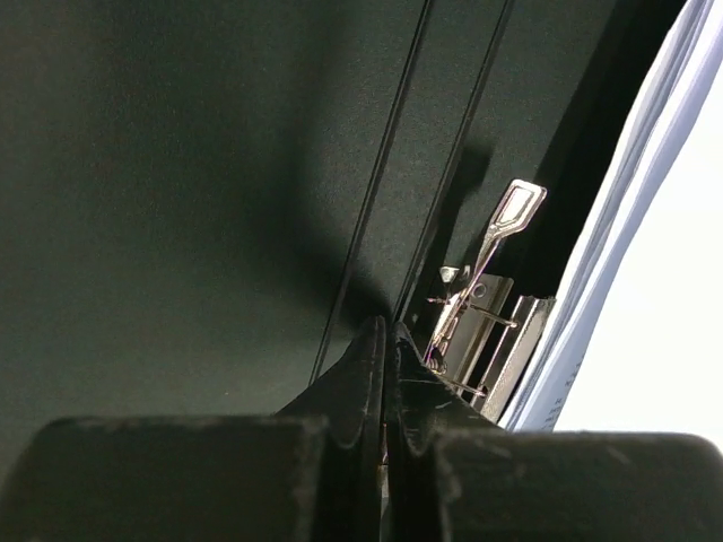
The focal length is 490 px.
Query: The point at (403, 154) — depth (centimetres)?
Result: 12.8
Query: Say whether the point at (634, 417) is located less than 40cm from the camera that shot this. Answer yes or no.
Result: Yes.
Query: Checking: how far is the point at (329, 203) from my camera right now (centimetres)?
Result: 12.8
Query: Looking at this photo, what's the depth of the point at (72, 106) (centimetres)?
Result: 10.2
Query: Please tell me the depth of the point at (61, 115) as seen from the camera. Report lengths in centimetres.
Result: 10.2
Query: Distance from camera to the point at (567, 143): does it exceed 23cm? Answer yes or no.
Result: No.
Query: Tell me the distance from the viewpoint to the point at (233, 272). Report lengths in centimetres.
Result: 13.0
